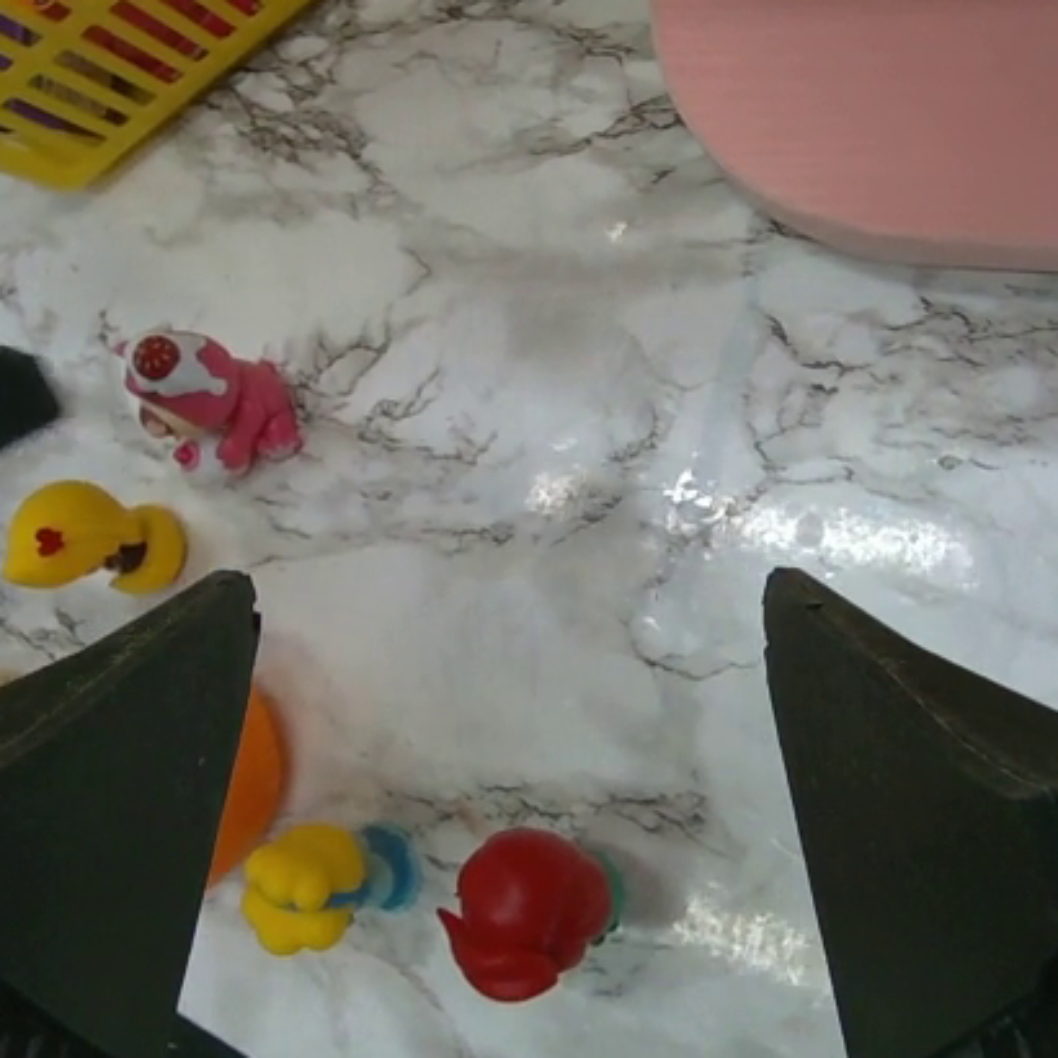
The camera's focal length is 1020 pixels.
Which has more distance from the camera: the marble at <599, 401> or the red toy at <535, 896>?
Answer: the marble
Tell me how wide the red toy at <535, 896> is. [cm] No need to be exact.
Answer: approx. 4cm
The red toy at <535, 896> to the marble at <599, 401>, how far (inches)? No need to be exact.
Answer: approx. 5in
